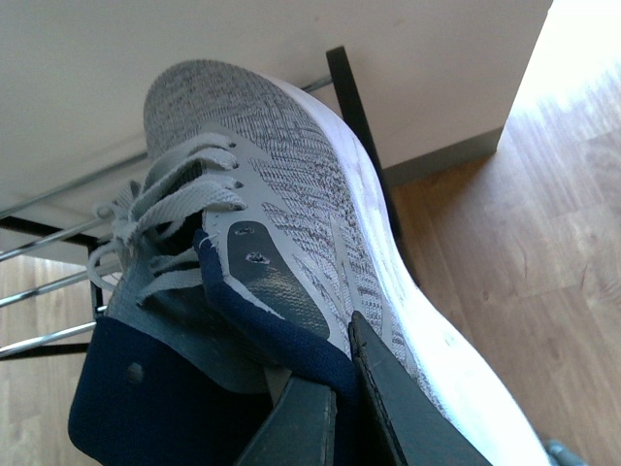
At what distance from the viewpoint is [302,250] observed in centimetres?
10.2

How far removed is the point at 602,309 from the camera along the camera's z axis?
728mm

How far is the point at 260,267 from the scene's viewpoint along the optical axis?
8.9cm

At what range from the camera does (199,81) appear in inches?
6.72

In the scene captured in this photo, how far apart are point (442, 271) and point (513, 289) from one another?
0.458 feet

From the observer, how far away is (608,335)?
717 millimetres

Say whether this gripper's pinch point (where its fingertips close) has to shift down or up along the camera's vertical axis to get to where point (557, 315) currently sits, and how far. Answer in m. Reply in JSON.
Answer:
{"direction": "down", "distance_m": 0.128}

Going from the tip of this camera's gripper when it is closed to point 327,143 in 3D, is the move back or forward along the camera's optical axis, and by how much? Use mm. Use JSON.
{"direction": "forward", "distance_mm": 45}

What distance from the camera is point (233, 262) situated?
8.8cm

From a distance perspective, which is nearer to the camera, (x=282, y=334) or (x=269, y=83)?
(x=282, y=334)

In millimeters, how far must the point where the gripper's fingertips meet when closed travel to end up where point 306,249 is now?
22

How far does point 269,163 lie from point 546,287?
2.613ft

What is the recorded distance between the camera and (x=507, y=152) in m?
0.814

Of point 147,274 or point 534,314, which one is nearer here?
point 147,274

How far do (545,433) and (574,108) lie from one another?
2.125ft

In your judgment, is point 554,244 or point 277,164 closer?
point 277,164

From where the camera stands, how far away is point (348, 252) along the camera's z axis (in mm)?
118

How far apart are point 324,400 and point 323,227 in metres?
0.061

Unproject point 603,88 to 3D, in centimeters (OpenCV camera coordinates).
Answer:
(60.0, -30.5, 78.5)

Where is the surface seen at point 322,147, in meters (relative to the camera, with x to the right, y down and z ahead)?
(0.005, -0.034, 0.143)

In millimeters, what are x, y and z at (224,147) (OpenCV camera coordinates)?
(-31, -33, 140)

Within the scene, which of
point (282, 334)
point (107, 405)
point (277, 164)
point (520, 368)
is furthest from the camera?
point (520, 368)

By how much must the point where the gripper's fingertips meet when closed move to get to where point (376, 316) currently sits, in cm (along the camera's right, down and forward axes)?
(1.1, 0.0, 1.0)

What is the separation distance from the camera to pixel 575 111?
792mm

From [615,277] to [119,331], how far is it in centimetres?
89.3

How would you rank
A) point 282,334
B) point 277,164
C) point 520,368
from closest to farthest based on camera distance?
point 282,334, point 277,164, point 520,368

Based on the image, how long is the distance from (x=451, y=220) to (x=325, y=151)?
738 mm
